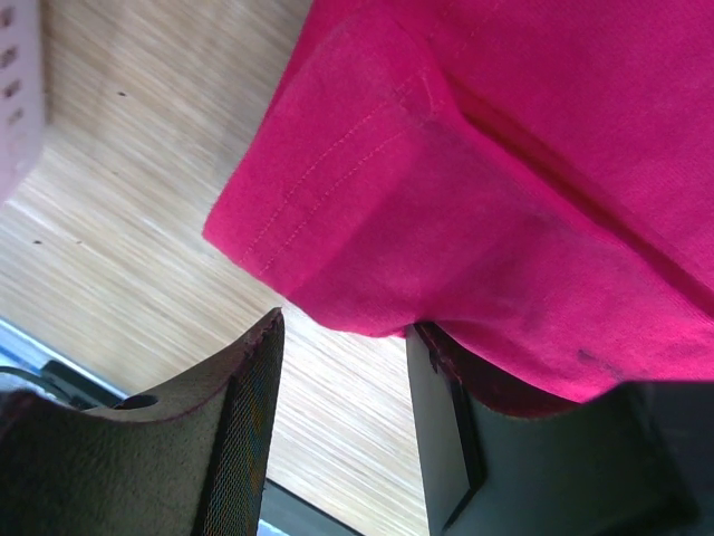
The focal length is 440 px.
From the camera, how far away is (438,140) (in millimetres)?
90

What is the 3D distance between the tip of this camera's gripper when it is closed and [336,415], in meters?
0.10

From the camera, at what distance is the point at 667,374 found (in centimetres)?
11.8

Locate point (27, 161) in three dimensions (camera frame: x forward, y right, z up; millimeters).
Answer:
(140, -107, 35)

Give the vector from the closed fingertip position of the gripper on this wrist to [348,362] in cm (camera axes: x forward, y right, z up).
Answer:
(4.0, -0.1, -2.1)

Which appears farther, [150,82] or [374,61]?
[150,82]

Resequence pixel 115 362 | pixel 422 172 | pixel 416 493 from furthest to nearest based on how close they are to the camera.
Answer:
pixel 115 362 → pixel 416 493 → pixel 422 172

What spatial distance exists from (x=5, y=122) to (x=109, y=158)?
3.7 centimetres

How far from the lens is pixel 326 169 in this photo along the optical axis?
0.339 feet

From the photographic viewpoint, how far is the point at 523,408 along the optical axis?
0.07 m

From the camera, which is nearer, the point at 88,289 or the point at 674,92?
the point at 674,92

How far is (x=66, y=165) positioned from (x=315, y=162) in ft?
0.40

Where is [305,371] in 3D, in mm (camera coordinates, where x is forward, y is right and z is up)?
(208, -25, -48)

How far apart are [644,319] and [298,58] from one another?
0.341ft

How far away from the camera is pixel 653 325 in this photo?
108 mm

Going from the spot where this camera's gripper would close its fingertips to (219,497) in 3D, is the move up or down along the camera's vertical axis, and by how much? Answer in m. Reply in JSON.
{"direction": "down", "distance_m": 0.021}

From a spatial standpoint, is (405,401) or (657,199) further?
(405,401)

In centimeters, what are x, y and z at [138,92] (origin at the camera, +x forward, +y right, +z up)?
(13.0, -6.6, 5.3)

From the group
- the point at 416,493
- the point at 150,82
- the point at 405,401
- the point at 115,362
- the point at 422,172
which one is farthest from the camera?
the point at 115,362

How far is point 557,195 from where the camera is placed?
0.09 meters

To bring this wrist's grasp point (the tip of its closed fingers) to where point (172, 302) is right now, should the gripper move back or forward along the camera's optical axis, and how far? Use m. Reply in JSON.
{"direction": "forward", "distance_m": 0.061}

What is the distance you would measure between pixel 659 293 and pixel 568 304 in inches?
0.78

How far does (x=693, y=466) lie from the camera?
0.104 feet

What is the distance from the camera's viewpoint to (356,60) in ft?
0.27

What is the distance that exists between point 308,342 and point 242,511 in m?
0.10

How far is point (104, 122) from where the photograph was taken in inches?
5.67

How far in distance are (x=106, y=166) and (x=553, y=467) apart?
16.9cm
